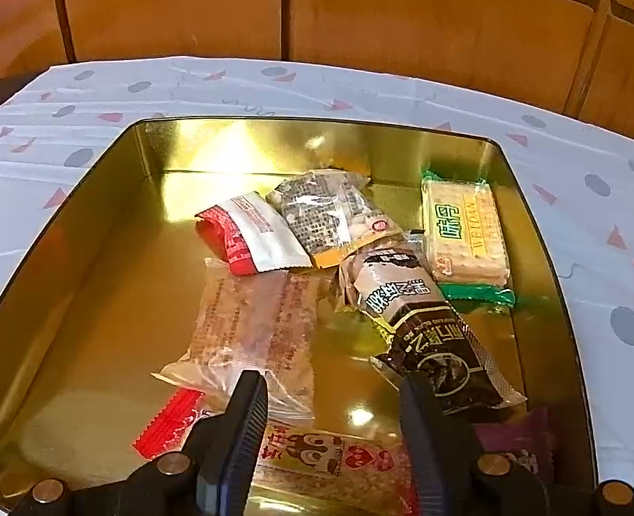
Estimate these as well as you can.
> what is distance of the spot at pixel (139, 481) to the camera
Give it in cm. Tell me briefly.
From where the picture was taken, the spot at pixel (139, 481) is about 6.7cm away.
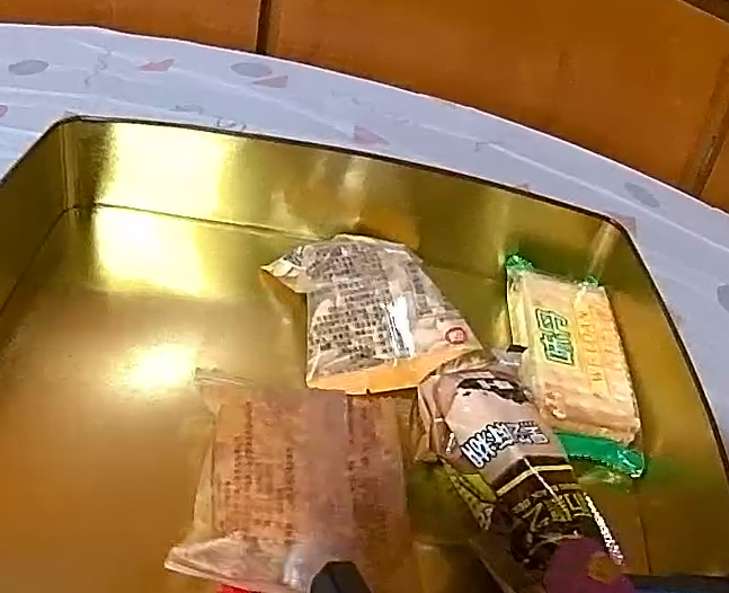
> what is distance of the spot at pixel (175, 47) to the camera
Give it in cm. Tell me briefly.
From where the picture was taken, the spot at pixel (175, 47) is about 51.3cm away.
